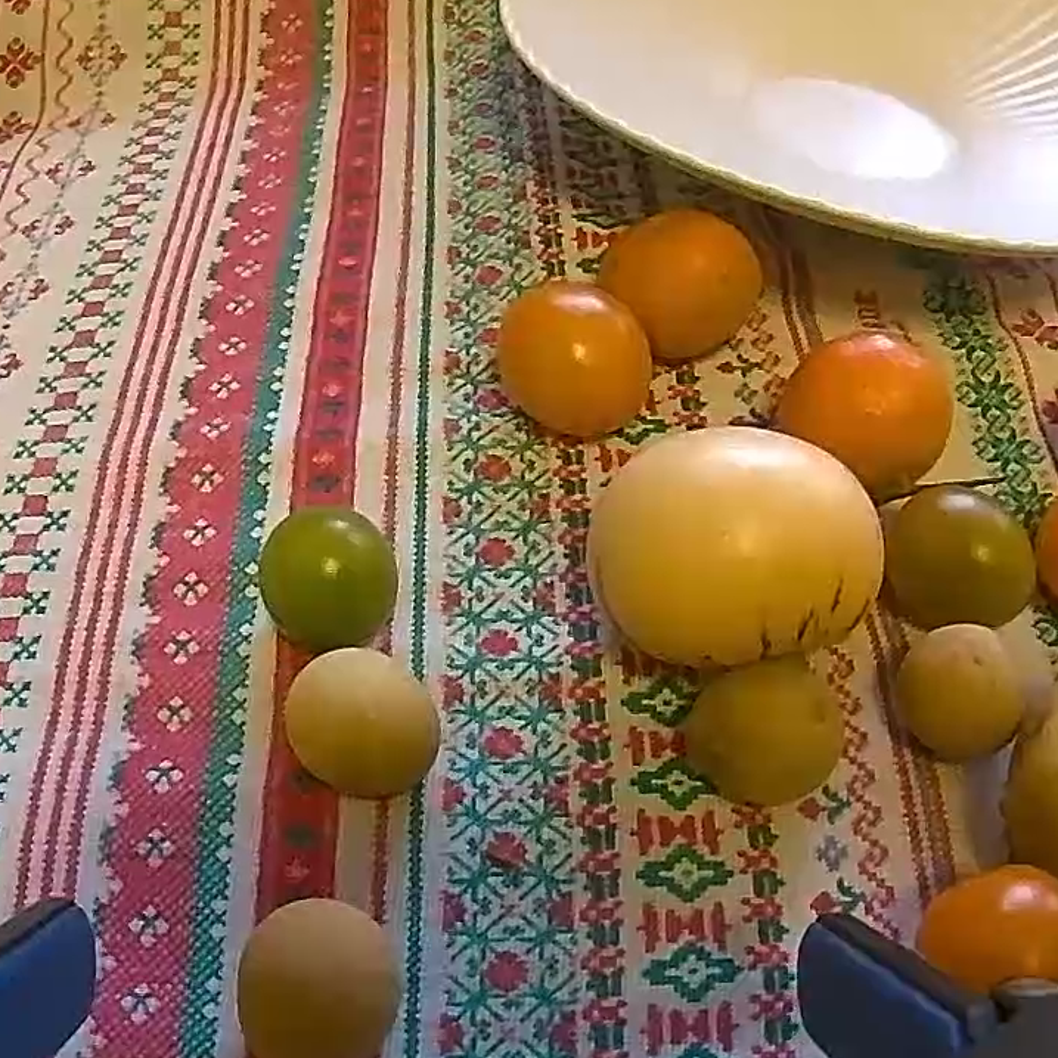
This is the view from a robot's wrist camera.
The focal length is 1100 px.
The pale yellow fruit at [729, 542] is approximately 5cm in width.
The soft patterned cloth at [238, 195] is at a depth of 30cm.
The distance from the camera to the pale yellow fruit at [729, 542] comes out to 18cm.
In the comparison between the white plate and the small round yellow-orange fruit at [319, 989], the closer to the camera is the small round yellow-orange fruit.
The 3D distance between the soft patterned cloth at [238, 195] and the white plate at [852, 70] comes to 21cm.
